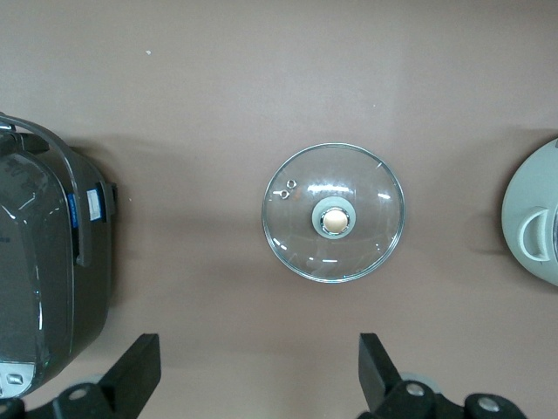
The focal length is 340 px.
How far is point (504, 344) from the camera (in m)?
0.603
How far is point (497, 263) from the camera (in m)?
0.578
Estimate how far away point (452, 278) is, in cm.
58.6
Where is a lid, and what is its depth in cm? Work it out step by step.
Pixel: (334, 209)
Endpoints: (262, 212), (404, 212)
Apparent span = 404 − 262 = 142 px
Physical span ≈ 23.9 cm
Depth = focal length × physical span ÷ apparent span = 340 × 23.9 ÷ 142 = 57.2 cm
